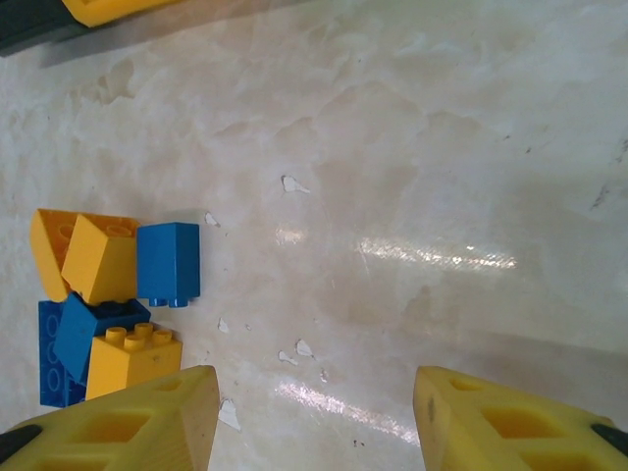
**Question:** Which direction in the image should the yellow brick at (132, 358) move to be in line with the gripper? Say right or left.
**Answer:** right

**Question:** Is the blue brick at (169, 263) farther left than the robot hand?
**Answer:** yep

